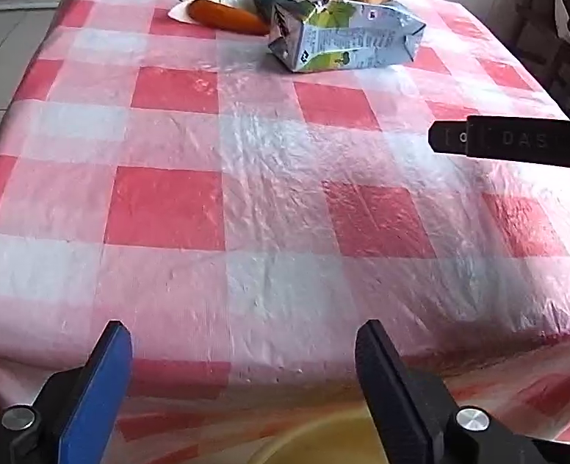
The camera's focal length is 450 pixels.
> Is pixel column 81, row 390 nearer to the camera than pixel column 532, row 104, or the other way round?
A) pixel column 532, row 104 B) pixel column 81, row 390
B) pixel column 81, row 390
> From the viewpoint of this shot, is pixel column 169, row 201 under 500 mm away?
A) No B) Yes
B) Yes
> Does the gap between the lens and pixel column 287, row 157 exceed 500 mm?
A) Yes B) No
B) No
